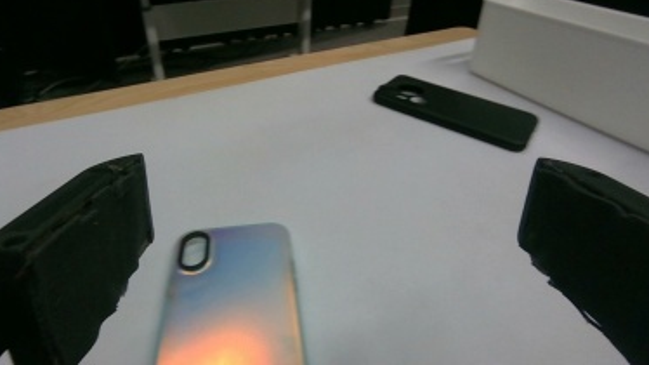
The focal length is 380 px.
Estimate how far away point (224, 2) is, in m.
1.67
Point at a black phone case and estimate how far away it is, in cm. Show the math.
Location: (488, 120)
Opposite edges: (382, 85), (530, 135)
Span in the image = √((530 - 382)² + (135 - 85)²) = 156 px
True span ≈ 15.8 cm
Distance from the camera = focal length × true span / span in the image = 380 × 15.8 / 156 = 38.5 cm
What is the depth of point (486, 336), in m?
0.20
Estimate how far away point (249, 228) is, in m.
0.26
